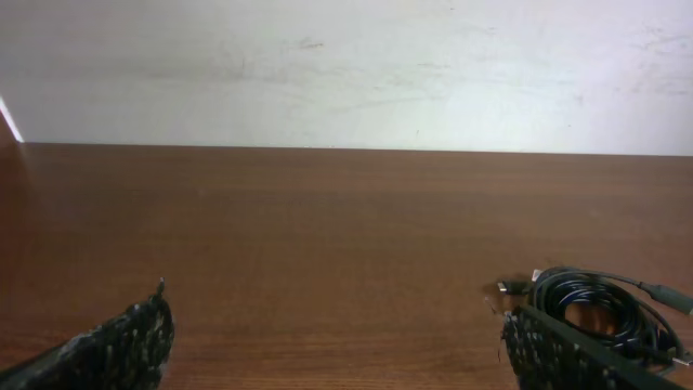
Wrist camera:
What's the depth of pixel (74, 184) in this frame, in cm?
It's roughly 48.8 cm from the lens.
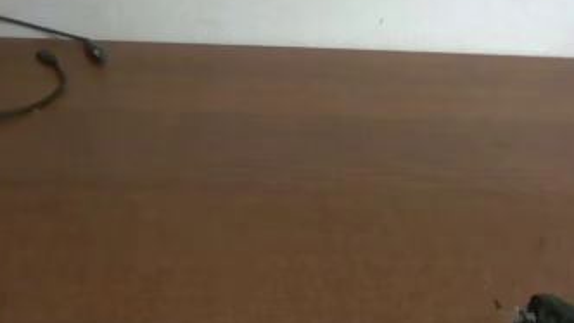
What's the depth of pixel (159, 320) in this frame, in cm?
It's roughly 30.4 cm from the lens.
